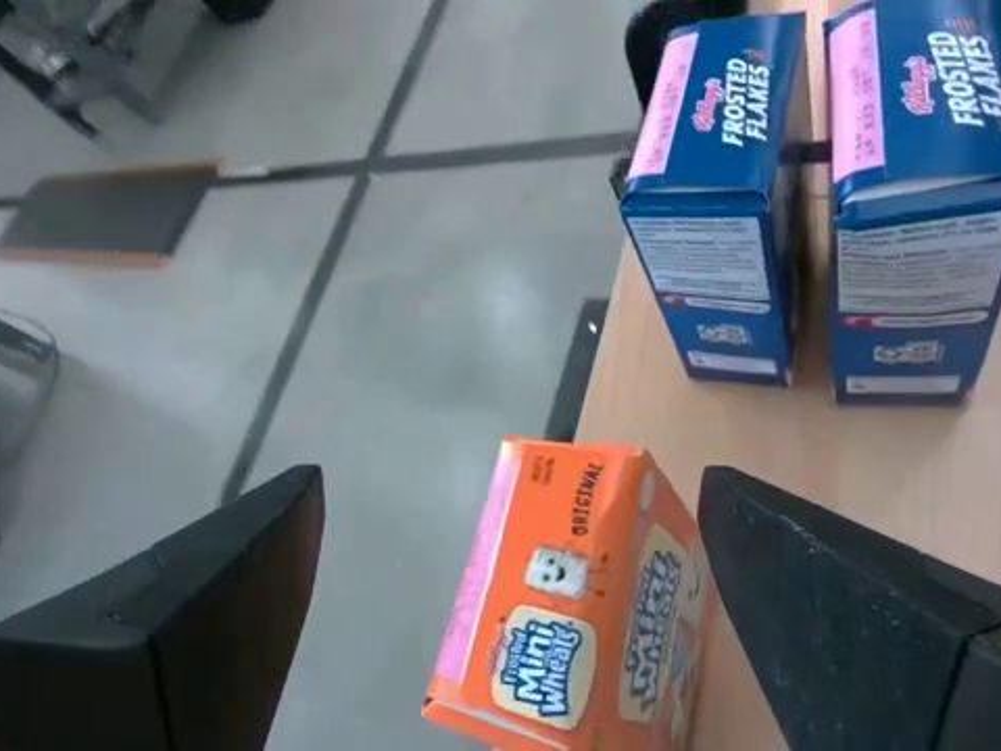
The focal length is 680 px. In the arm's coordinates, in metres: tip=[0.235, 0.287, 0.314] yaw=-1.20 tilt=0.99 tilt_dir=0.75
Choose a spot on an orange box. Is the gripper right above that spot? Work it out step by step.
Orange box: at (570, 606)
Going straight down, the gripper lands at: (632, 580)
Error right in the picture ≈ -0.012 m
Error up in the picture ≈ -0.006 m
Picture right, in the arm's axes = (cos(yaw), sin(yaw)) = (cos(-1.20), sin(-1.20)) = (0.362, -0.932)
Picture up, in the arm's axes = (-sin(yaw), cos(yaw)) = (0.932, 0.362)
Move = error right × picture right + error up × picture up = -0.012 × (0.362, -0.932) + (-0.006) × (0.932, 0.362) = (-0.010, 0.009) m
Goal = tip + move = (0.235, 0.287) + (-0.010, 0.009) = (0.225, 0.296) m
Distance to move = √((-0.010)² + 0.009²) = 0.013 m
Lined up (within 0.02 m)? 0.013 < 0.02, so yes
